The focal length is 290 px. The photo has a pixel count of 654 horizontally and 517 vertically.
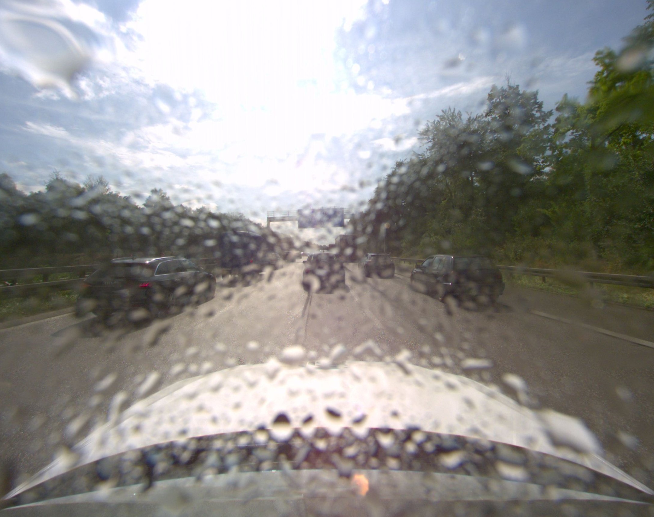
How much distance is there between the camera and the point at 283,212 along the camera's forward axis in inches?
1982

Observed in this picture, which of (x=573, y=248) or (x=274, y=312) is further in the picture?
(x=573, y=248)

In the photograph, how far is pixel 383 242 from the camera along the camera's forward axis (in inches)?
2043

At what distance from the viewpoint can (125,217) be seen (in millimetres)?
62771

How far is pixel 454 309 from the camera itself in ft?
24.7

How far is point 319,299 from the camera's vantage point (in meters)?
9.28

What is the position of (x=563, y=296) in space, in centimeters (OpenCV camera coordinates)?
(749, 118, 955)

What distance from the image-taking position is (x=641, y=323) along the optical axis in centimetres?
598

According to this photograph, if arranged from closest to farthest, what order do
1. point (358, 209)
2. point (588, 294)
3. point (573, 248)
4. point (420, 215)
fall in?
point (588, 294) → point (573, 248) → point (358, 209) → point (420, 215)

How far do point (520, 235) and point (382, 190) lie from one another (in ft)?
110

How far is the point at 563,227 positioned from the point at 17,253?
3108 inches

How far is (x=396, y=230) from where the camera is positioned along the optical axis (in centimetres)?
5771

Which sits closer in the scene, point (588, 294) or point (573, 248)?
point (588, 294)

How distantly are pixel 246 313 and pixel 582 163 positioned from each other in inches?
813

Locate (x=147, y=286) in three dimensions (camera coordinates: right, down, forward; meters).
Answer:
(-4.00, 0.61, 6.43)

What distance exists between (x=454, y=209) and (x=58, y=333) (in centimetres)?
3844

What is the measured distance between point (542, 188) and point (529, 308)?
17.8 metres

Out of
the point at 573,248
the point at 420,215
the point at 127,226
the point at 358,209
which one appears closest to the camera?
the point at 573,248

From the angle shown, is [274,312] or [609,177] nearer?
[274,312]

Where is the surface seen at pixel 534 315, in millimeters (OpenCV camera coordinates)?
(4684, 1262, 6797)

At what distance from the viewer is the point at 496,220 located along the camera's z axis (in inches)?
983

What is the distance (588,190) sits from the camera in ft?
46.2

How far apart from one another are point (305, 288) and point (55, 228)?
6732 centimetres
